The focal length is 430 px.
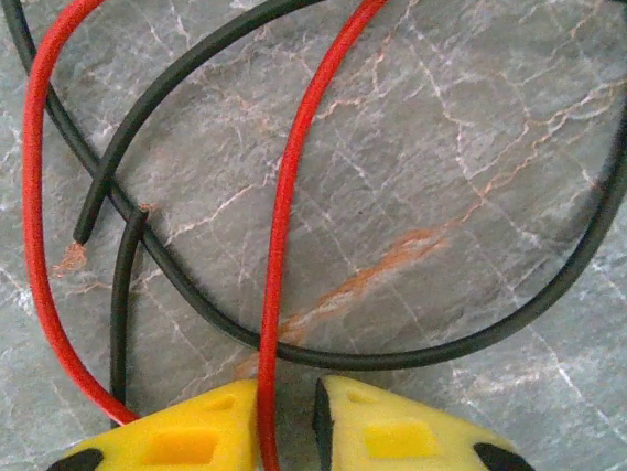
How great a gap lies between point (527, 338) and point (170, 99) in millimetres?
88

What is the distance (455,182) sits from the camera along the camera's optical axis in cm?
8.7

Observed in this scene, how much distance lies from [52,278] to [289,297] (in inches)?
2.04

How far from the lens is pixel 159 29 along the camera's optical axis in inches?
3.33

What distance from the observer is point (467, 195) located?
87mm

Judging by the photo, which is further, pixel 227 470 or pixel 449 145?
pixel 449 145

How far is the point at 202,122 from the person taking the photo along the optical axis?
0.284ft

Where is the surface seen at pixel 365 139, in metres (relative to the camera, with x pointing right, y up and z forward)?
(0.010, 0.019, 0.086)

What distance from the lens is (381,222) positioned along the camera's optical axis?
88mm

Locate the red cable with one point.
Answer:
[289, 191]

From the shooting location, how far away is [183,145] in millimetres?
87

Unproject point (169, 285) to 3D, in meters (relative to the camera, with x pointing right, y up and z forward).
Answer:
(-0.031, -0.011, 0.091)

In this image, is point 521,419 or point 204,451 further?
point 521,419

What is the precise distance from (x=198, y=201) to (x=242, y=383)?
38 mm

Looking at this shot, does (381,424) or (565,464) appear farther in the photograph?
(565,464)

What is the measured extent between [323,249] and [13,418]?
0.265 ft

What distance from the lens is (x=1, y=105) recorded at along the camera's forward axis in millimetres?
87

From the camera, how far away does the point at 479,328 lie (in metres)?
0.091
